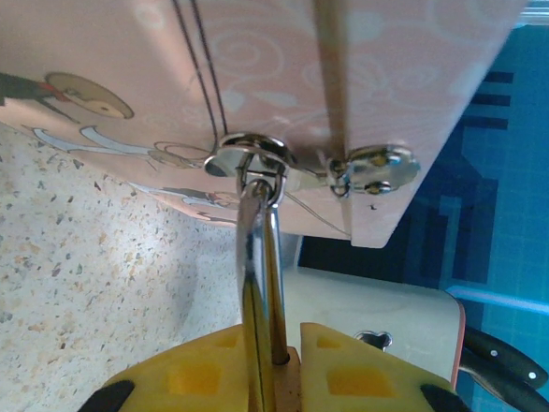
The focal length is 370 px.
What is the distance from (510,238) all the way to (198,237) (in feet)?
1.857

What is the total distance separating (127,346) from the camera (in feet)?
0.513

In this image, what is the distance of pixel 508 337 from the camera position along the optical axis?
1.832 ft

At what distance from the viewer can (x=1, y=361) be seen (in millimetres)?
98

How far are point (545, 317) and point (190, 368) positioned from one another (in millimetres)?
661

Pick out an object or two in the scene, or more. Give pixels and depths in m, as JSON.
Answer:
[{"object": "shackle", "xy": [256, 248], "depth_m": 0.063}]

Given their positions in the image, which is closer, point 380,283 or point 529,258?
point 380,283

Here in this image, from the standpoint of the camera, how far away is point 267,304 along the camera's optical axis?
6.4 centimetres

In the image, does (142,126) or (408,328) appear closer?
(142,126)

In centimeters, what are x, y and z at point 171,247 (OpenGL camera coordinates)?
(-5.1, -2.1, -18.0)

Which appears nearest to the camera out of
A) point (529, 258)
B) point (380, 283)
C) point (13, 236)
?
point (13, 236)

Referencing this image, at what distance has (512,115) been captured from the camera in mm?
618

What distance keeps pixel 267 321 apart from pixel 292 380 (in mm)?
19

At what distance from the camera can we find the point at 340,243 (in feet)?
2.091

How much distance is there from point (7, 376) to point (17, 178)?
2.23 inches

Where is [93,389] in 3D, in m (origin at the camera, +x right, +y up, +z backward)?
(-0.070, -0.071, -0.138)

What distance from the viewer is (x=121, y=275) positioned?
5.68 inches

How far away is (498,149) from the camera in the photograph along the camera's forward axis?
614 mm
